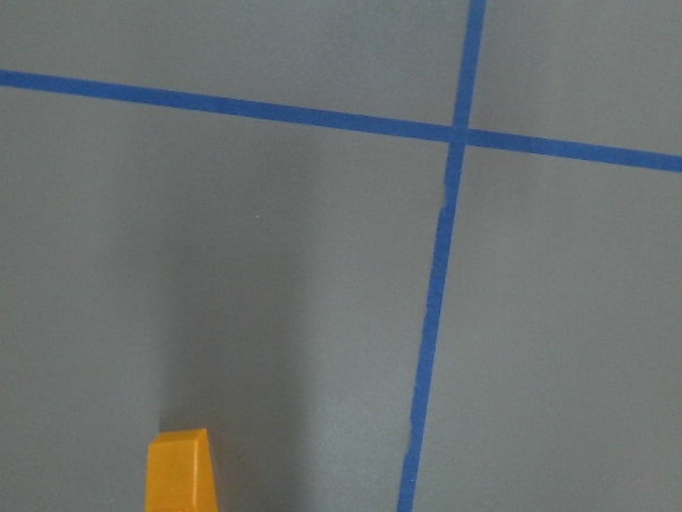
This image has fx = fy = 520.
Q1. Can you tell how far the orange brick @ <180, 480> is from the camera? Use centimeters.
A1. 31.0 centimeters

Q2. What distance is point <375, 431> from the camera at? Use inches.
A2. 13.2 inches

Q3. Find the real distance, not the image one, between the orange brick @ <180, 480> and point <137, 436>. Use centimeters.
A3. 5.0 centimeters

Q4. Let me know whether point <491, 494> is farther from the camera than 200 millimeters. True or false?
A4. true

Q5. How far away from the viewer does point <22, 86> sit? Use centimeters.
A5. 32.9 centimeters

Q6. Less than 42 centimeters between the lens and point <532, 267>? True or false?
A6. true

